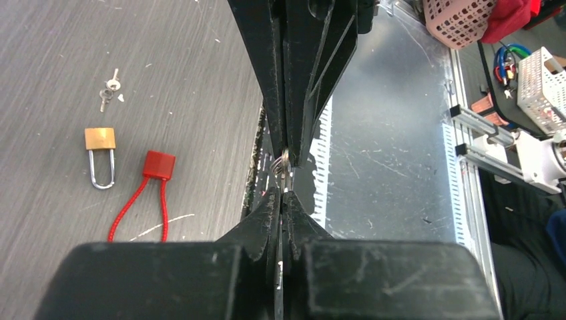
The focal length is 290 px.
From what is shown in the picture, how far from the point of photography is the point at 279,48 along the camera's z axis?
4.73 inches

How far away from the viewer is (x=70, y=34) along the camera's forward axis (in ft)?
1.20

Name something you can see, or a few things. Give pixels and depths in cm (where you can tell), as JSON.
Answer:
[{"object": "thin metal key", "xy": [284, 181]}, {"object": "brass padlock", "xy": [99, 139], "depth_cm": 33.4}]

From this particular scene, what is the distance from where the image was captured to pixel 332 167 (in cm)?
50.1

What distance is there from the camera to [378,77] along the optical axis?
642 millimetres

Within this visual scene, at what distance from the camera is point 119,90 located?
0.37 meters

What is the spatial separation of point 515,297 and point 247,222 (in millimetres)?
853

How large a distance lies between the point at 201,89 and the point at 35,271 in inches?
11.47

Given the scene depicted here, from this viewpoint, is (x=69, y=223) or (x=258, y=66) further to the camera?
(x=69, y=223)

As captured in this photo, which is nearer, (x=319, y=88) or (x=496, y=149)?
(x=319, y=88)

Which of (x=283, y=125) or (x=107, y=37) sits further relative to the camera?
(x=107, y=37)

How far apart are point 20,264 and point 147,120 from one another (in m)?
0.20

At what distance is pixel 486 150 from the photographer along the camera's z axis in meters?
0.76

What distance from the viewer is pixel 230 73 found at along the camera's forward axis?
1.520 feet

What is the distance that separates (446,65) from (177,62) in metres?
0.74

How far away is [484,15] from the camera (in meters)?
0.71

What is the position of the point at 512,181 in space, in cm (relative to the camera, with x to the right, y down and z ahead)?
(62.8, 5.2, 77.8)

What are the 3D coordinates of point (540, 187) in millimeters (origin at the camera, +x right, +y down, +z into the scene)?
(708, 69, 784)
